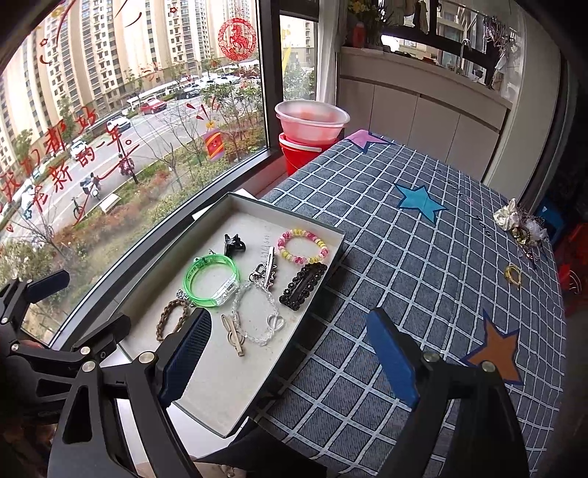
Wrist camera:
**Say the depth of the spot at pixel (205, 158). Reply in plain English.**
It's about 98.9 cm away.

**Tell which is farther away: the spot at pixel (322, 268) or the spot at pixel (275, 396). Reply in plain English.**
The spot at pixel (322, 268) is the farther one.

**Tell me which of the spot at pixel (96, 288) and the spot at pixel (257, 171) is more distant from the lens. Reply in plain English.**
The spot at pixel (257, 171), by depth.

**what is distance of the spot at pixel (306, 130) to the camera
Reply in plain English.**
Roughly 99.4 cm from the viewpoint.

